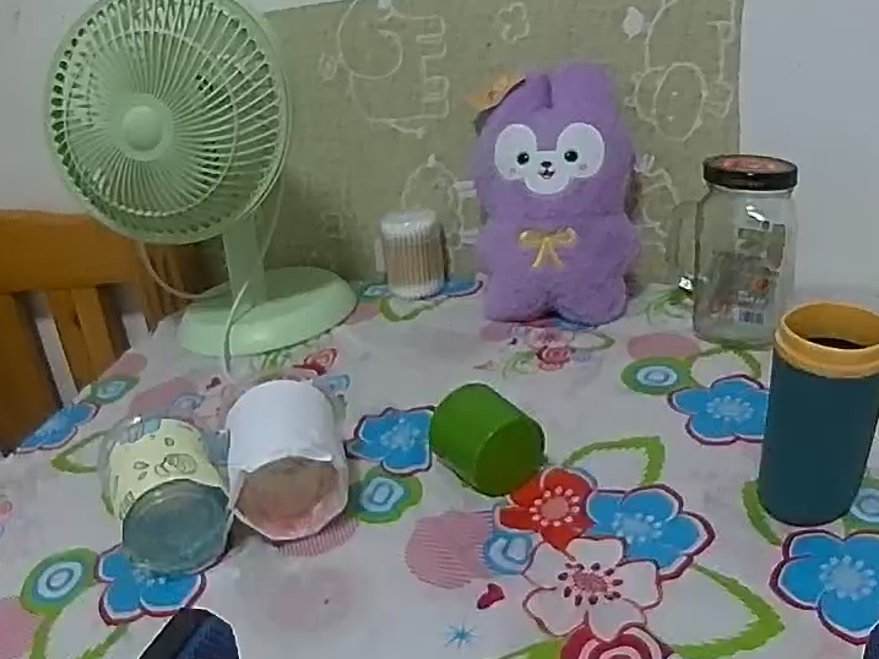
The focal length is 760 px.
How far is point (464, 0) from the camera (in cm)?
60.7
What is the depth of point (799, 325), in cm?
37.3
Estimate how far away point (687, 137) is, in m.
0.644
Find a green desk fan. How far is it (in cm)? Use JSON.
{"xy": [175, 154], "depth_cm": 49.2}
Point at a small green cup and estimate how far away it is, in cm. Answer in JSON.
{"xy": [484, 436], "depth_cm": 40.4}
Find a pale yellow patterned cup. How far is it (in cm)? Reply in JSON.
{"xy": [166, 483], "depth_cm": 34.4}
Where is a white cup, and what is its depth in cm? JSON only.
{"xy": [288, 461], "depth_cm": 36.4}
